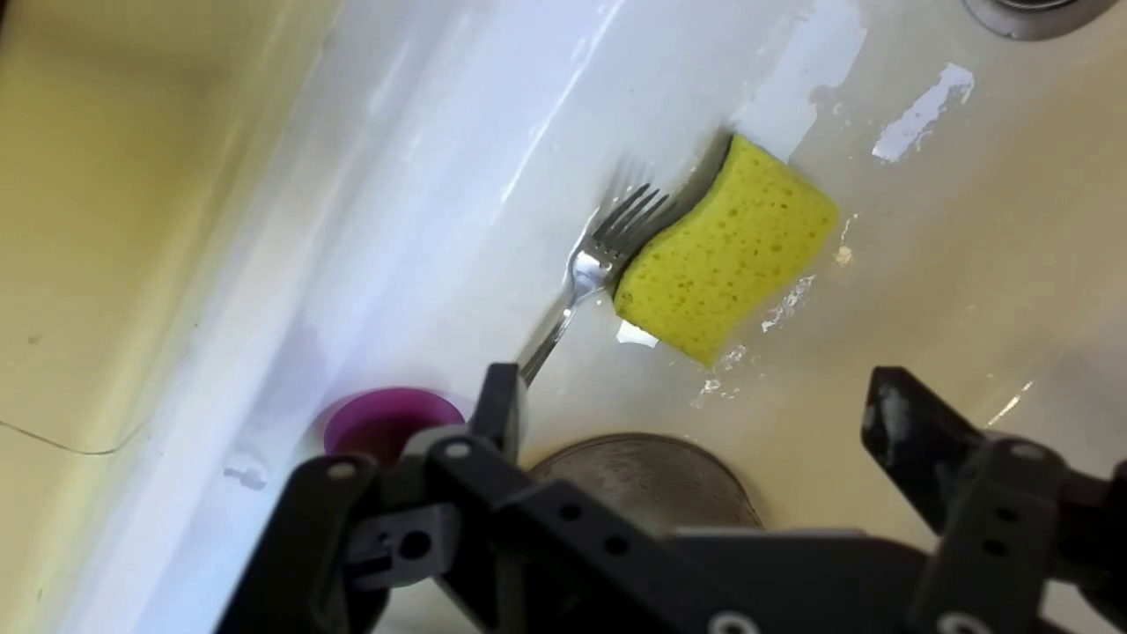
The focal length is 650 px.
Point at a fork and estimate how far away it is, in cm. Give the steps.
Pixel: (612, 243)
Edge pixels: (520, 353), (658, 188)
Apparent size = √((658 - 520)² + (353 - 188)²) = 215 px
Real size ≈ 12.5 cm
Depth = focal length × real size / apparent size = 650 × 12.5 / 215 = 37.8 cm
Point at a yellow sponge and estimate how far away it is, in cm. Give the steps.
Pixel: (718, 262)
Edge pixels: (659, 338), (793, 172)
Apparent size = √((793 - 659)² + (338 - 172)²) = 213 px
Real size ≈ 11.4 cm
Depth = focal length × real size / apparent size = 650 × 11.4 / 213 = 34.8 cm
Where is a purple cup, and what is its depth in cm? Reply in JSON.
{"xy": [381, 416], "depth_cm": 38.8}
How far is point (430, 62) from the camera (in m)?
0.31
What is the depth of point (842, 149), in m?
0.35
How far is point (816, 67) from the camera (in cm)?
33.4
